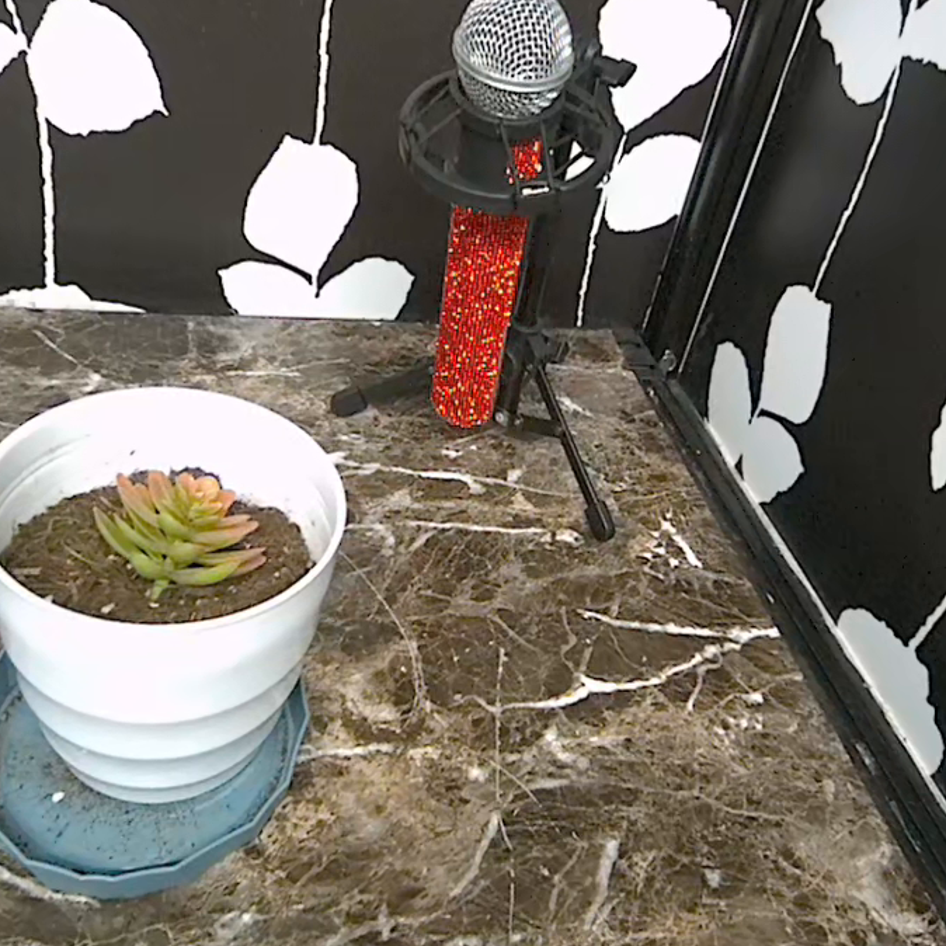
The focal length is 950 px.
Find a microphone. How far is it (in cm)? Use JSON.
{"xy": [510, 48], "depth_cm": 39.6}
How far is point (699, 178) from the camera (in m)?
0.73
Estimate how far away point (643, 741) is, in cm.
46.1
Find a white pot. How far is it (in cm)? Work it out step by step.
Position in the image: (155, 702)
Edges: (0, 635), (339, 539)
Span in the image = √((339 - 0)² + (635 - 539)²) = 352 px
True span ≈ 12.3 cm
Distance from the camera = focal length × true span / span in the image = 950 × 12.3 / 352 = 33.2 cm
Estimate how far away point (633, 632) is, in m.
0.51
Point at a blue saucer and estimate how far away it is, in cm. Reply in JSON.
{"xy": [108, 848], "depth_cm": 36.8}
